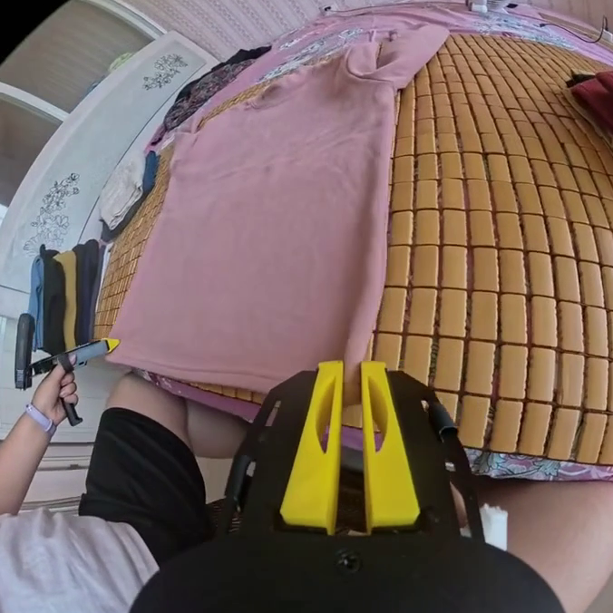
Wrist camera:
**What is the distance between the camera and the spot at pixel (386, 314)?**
about 22.3cm

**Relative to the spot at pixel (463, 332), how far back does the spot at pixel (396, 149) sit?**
about 10.7cm

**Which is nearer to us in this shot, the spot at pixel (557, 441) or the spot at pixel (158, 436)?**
the spot at pixel (557, 441)

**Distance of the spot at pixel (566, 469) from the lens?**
about 11.3cm

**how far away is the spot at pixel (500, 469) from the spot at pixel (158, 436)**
about 53.3cm

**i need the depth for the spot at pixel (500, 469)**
about 15.0cm

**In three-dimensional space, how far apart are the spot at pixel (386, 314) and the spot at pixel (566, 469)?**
about 23.1cm

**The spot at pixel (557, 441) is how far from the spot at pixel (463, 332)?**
about 12.3cm

